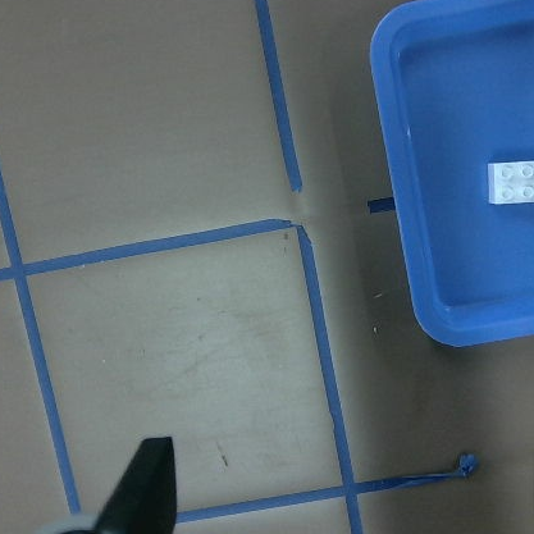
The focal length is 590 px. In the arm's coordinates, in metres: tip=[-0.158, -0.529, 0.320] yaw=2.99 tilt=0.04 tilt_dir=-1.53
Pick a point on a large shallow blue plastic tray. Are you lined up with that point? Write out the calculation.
Large shallow blue plastic tray: pixel (510, 72)
Where the gripper would land: (334, 267)
Offset right in the image ≈ 0.141 m
Offset up in the image ≈ 0.153 m
Image right, in the arm's axes = (cos(yaw), sin(yaw)) = (cos(2.99), sin(2.99)) = (-0.989, 0.151)
Image up, in the arm's axes = (-sin(yaw), cos(yaw)) = (-0.151, -0.989)
Move = offset right × image right + offset up × image up = 0.141 × (-0.989, 0.151) + 0.153 × (-0.151, -0.989) = (-0.163, -0.130) m
Target = tip + move = (-0.158, -0.529) + (-0.163, -0.130) = (-0.321, -0.659) m
Distance to move = √((-0.163)² + (-0.130)²) = 0.208 m
Lined up (within 0.02 m)? 0.208 ≥ 0.02, so no
